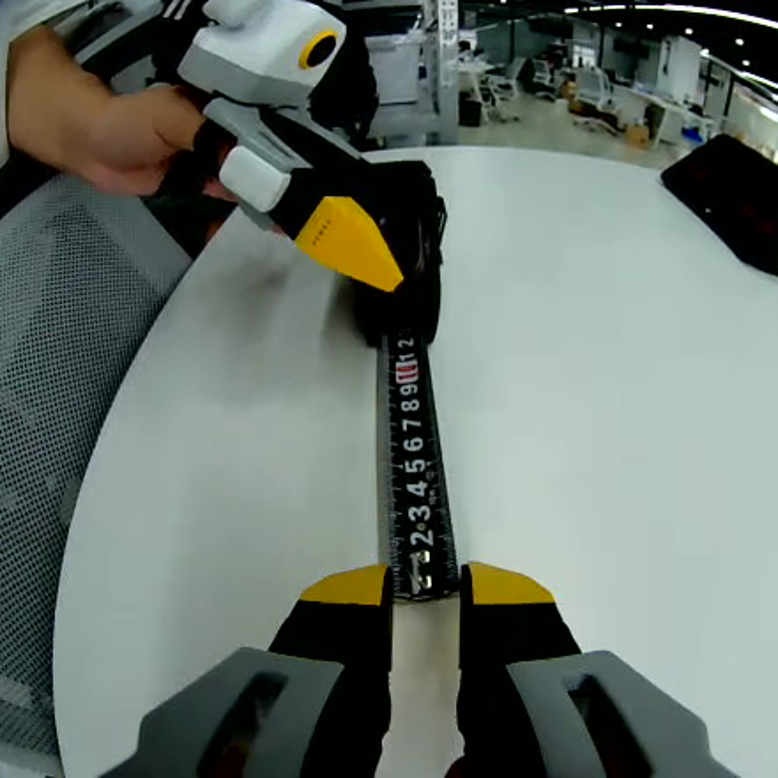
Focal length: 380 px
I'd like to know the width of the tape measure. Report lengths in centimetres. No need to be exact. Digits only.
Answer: 2
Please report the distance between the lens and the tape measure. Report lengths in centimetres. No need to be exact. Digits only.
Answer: 12
